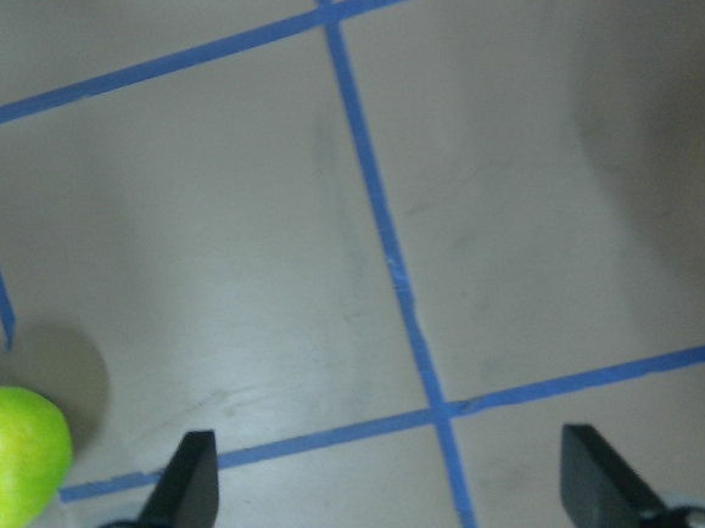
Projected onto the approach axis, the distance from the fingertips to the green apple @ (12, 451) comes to 134 mm.
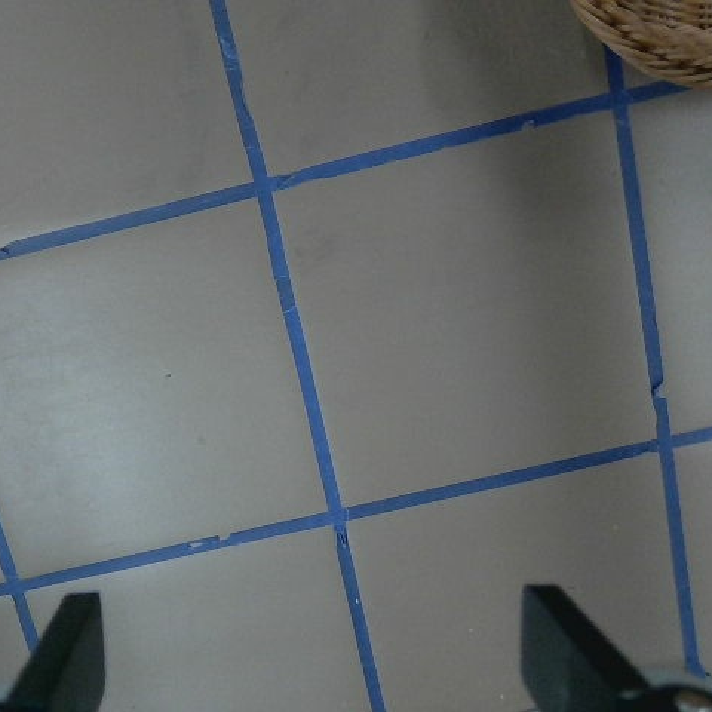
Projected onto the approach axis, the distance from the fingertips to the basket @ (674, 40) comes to 263 mm.
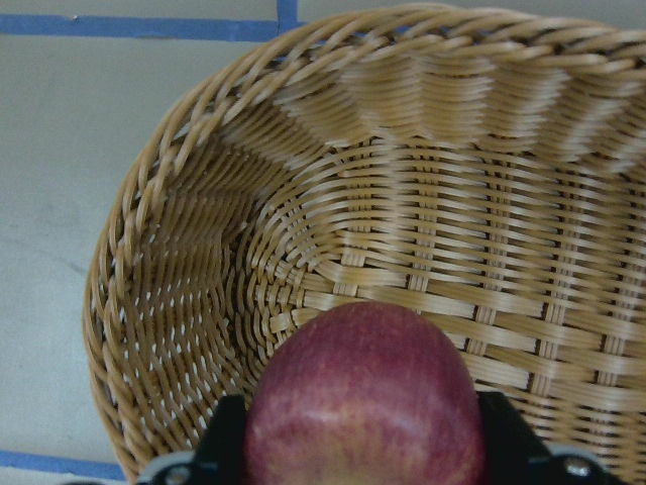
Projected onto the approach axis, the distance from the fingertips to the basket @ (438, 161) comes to 64 mm.
